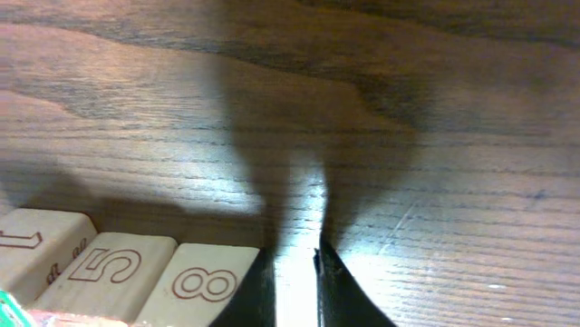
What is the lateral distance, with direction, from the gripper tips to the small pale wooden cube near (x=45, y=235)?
3.1 inches to the left.
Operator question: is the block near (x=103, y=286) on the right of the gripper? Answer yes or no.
No.
